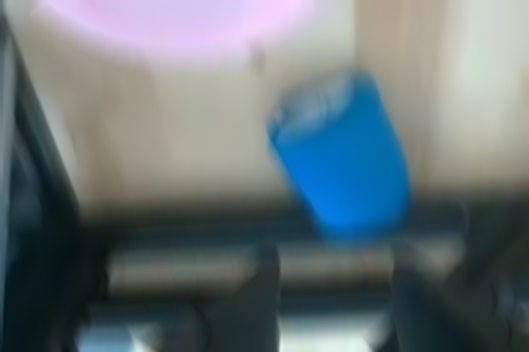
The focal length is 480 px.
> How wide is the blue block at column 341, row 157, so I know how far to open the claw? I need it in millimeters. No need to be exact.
For the blue block at column 341, row 157, the width is 48 mm.
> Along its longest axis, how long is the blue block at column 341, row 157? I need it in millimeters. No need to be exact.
The longest visible dimension of the blue block at column 341, row 157 is 67 mm.
